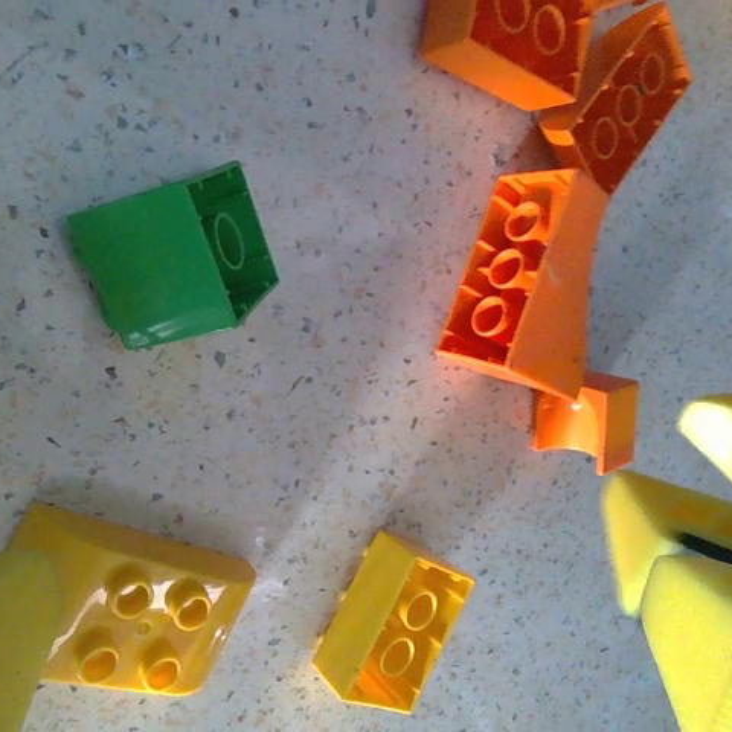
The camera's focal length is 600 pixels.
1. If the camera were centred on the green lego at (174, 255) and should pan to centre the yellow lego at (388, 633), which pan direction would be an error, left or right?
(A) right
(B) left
(B)
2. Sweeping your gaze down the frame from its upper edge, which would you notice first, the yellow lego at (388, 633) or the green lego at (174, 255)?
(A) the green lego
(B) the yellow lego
(A)
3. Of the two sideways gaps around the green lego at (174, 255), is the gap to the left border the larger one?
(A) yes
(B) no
(B)
